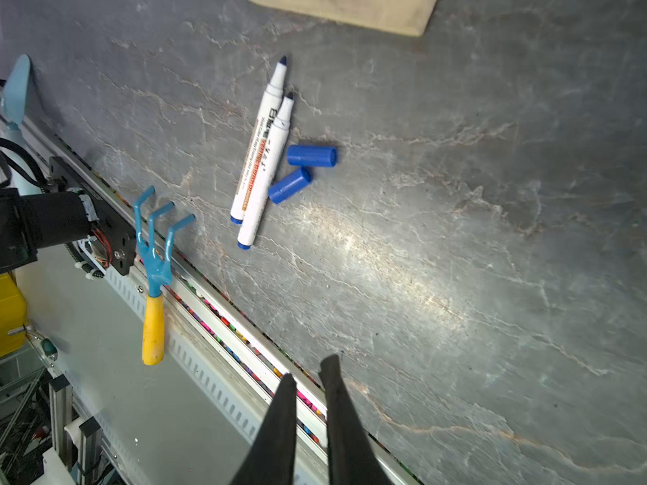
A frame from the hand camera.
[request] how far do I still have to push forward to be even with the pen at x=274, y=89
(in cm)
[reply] 15.1 cm
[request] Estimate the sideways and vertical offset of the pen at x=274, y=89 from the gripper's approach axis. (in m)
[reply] Left 0.022 m; up 0.086 m
